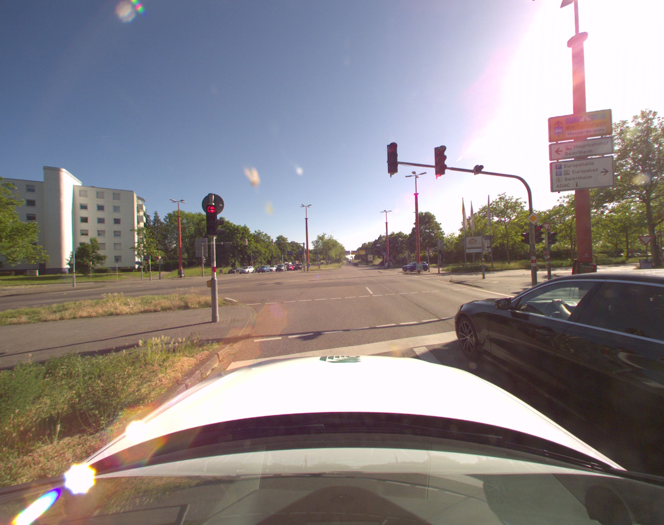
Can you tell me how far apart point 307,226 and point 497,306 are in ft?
153

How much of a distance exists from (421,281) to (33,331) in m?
18.6

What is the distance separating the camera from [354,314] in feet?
24.7

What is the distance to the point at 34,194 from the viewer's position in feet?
161

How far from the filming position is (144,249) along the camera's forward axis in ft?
158

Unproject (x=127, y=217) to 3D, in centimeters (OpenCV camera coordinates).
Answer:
(-4752, -980, 5648)

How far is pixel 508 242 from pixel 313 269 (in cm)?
3331

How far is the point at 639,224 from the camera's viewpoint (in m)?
22.7

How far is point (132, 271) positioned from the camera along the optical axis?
174 feet

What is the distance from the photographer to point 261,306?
9.43 meters

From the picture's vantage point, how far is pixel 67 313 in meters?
8.33

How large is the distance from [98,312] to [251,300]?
5.00 m

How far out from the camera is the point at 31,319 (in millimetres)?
7842

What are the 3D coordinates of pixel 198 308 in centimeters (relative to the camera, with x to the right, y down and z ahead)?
(-515, 174, 929)

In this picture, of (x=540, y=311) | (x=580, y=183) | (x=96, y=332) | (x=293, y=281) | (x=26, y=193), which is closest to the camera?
(x=540, y=311)

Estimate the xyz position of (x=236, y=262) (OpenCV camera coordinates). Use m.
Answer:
(-27.64, 0.37, 68.40)

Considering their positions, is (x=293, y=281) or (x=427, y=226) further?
(x=427, y=226)

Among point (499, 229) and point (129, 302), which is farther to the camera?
point (499, 229)

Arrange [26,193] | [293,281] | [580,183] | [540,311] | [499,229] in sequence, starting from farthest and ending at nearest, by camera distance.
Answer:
[26,193] > [499,229] > [293,281] > [580,183] > [540,311]

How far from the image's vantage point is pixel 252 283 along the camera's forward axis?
64.4ft

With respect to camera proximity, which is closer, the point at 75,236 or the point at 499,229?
the point at 499,229

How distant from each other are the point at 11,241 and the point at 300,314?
54.8 meters

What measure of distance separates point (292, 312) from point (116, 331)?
444 cm
